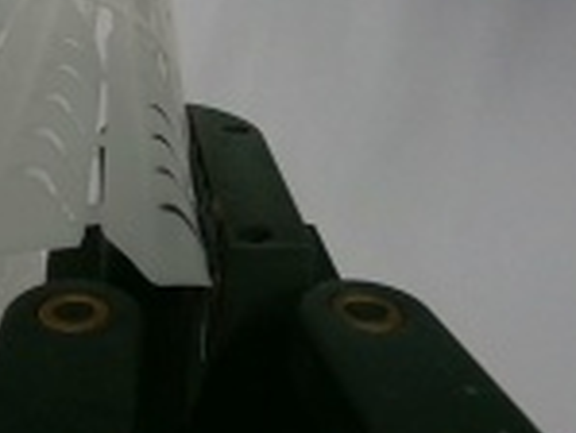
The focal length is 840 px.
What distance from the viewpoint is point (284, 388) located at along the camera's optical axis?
81 mm

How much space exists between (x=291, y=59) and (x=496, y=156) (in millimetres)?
48

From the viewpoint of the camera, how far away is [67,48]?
75mm

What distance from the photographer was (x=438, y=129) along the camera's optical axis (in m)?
0.192

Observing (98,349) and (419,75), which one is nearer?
(98,349)

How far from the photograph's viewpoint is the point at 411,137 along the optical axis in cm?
19.0

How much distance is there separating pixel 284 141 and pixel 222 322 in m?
0.109

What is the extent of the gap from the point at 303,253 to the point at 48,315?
25 millimetres

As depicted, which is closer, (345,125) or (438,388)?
(438,388)

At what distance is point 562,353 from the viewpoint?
0.619 feet

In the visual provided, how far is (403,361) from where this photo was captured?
72 millimetres

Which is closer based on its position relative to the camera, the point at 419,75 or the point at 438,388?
the point at 438,388

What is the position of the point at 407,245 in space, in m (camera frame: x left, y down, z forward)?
(-0.024, 0.006, 0.186)

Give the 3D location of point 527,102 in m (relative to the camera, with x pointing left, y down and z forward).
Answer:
(-0.050, -0.025, 0.196)

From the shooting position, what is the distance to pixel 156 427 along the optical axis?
0.082 metres

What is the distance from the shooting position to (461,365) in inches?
2.85

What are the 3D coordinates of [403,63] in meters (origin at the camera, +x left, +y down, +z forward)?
(-0.024, -0.034, 0.193)

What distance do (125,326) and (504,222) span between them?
0.133m

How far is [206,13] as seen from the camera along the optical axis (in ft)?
0.611

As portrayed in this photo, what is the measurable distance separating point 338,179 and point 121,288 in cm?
10.9

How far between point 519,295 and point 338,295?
118 mm
